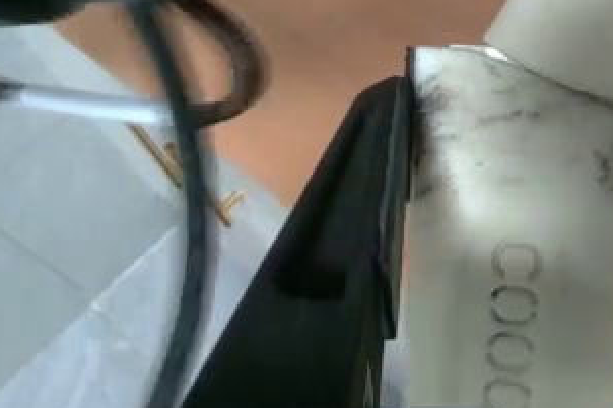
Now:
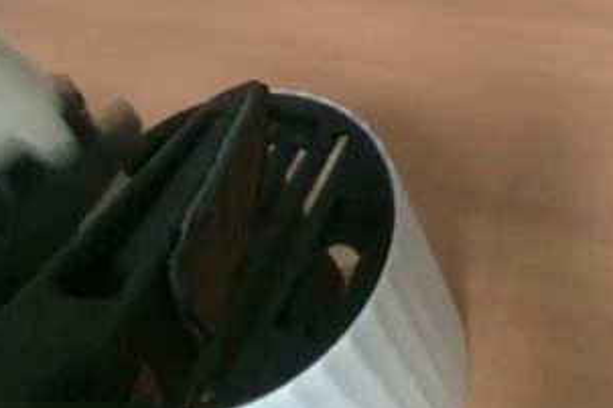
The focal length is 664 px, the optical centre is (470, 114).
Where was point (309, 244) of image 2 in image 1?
out of view
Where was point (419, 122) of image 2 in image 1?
out of view
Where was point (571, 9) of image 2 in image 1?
out of view
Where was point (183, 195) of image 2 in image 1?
on the gripper
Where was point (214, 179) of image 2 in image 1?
on the gripper
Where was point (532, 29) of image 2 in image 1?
out of view
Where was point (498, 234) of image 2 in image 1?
out of view
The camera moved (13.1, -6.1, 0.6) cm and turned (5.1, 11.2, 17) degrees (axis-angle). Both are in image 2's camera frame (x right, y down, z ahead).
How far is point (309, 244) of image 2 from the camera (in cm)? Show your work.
Match in image 1: out of view, so can't triangulate
Estimated depth ≈ 26.4 cm
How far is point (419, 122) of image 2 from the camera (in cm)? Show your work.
Match in image 1: out of view, so can't triangulate
Estimated depth ≈ 54.9 cm
